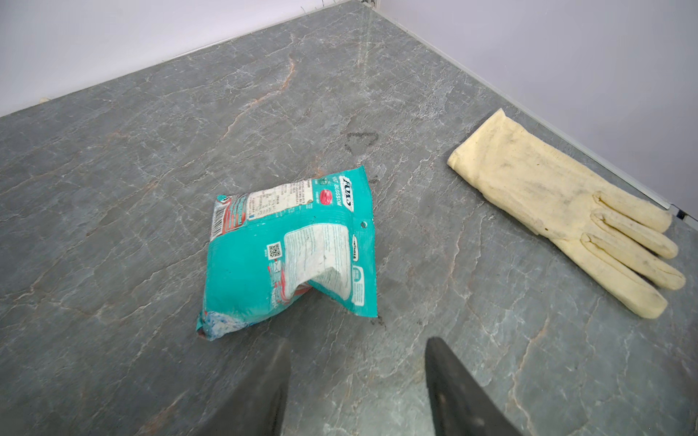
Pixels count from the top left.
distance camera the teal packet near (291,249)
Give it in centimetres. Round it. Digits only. 20
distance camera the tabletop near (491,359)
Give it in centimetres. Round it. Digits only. 21
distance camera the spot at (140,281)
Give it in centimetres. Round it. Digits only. 22
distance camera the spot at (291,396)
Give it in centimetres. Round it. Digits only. 19
